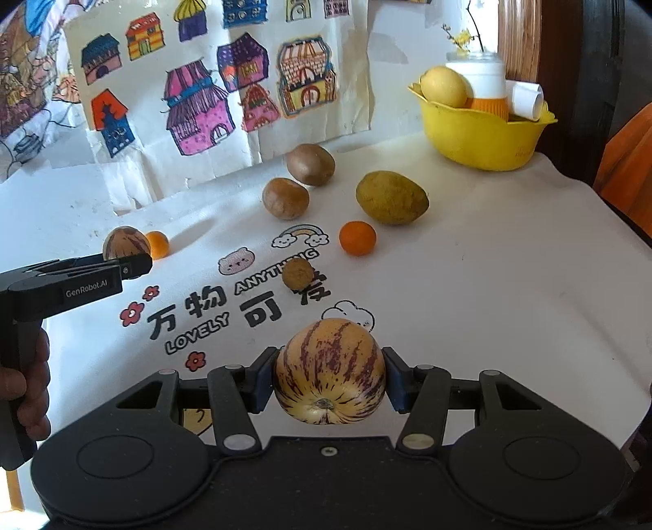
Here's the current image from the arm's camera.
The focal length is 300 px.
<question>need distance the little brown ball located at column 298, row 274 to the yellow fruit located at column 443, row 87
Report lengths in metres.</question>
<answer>about 0.274 m</answer>
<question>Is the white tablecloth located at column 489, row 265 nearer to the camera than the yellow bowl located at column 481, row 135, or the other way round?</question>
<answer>the white tablecloth</answer>
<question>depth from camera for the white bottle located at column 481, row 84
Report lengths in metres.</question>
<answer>about 0.286 m</answer>
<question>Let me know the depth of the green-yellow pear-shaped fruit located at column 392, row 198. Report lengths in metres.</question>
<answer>about 0.276 m</answer>
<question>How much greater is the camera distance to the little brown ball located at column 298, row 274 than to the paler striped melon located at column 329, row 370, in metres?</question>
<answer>about 0.145 m</answer>
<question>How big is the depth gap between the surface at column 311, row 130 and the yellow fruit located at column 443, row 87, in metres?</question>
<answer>about 0.089 m</answer>
